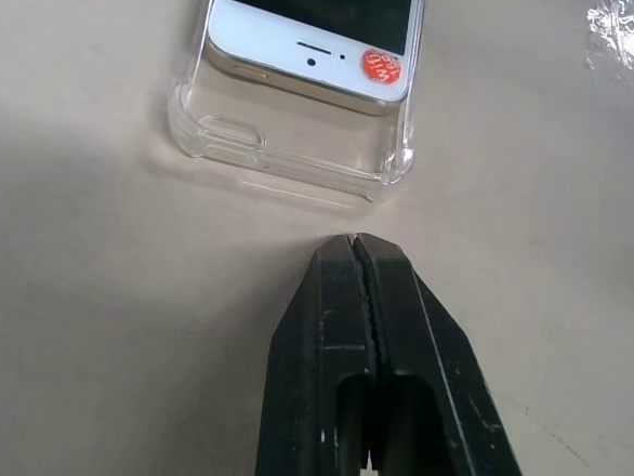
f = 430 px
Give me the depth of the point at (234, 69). 10.3 cm
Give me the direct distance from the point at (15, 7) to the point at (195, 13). 4.1 cm
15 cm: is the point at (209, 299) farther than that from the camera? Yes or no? no
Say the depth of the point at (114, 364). 8.6 cm
